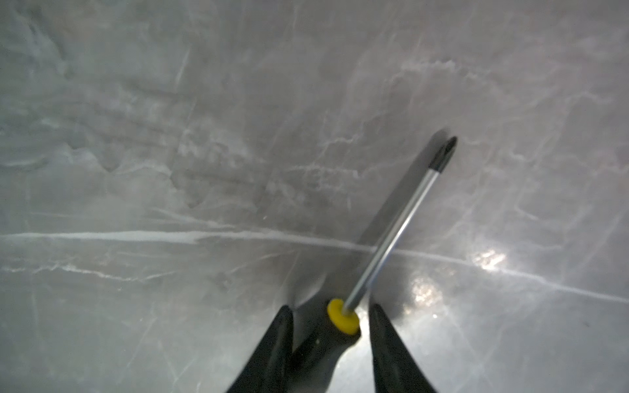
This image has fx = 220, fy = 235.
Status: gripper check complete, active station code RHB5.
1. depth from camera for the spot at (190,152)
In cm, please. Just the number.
9.2
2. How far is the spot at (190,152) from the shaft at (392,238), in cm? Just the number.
8.9
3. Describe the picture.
A screwdriver with a black and yellow handle lies on a shiny grey marble-patterned surface, with two dark gripper fingers on either side of its handle.
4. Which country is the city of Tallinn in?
Estonia
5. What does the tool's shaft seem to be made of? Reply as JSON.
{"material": "metal"}
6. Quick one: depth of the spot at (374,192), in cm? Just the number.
8.6
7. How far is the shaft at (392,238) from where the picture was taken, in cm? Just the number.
8.8
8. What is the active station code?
RHB5
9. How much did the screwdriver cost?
Can't tell from the photo.
